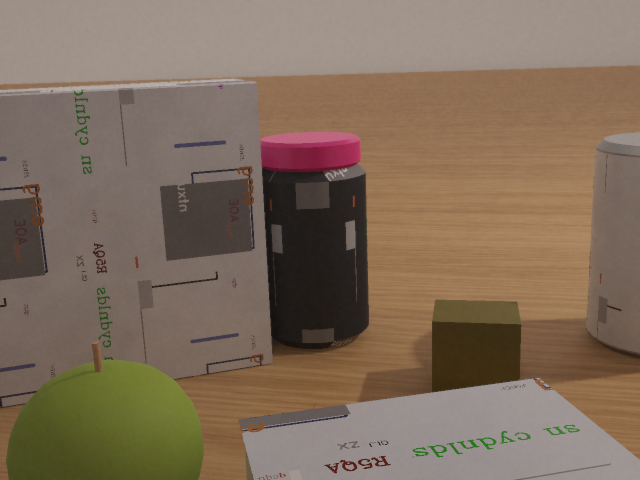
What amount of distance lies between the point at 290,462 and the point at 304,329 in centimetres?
17.0

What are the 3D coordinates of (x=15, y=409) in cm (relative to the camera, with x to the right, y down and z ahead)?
(-14.6, 8.1, 36.5)

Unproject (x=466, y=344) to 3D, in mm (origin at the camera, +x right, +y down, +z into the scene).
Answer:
(68, 49, 356)

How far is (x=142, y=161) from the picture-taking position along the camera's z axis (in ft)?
1.184

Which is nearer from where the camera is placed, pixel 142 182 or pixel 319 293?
pixel 142 182

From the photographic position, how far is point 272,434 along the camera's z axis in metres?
0.266

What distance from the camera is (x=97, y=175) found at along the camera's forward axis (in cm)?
35.6

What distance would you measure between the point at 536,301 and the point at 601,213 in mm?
106

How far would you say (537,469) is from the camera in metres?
0.238

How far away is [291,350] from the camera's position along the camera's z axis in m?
0.424

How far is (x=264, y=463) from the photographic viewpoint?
247 mm

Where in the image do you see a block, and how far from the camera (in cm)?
[475, 343], 35.5 cm

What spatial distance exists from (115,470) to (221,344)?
6.39 inches

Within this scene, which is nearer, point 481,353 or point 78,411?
point 78,411

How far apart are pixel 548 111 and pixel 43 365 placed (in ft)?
5.193

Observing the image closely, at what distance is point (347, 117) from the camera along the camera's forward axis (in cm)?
180.4

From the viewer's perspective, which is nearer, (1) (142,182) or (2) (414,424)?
(2) (414,424)

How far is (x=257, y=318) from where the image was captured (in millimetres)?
397
